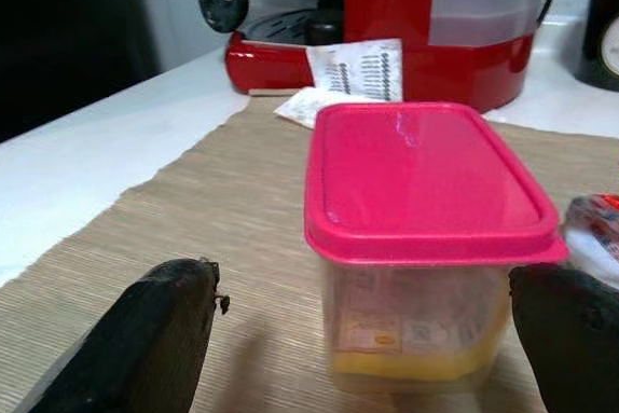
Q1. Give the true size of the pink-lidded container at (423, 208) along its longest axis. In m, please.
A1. 0.107

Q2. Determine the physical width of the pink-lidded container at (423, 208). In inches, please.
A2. 2.4

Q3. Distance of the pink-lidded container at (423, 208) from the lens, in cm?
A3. 11.3

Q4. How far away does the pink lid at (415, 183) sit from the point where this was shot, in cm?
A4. 12.4

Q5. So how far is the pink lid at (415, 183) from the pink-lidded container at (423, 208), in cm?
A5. 1.4

